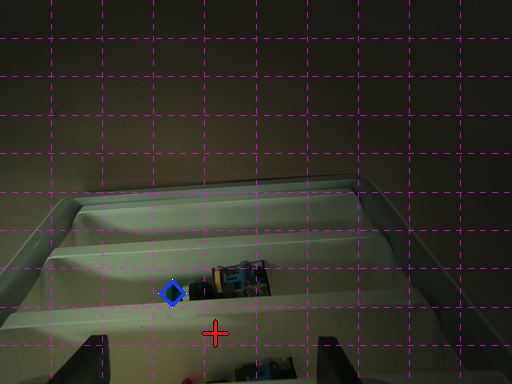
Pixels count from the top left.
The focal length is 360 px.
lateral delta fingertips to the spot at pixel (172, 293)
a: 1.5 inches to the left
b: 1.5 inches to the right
a
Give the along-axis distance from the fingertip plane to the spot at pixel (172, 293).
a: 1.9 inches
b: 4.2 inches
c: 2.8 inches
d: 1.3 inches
b
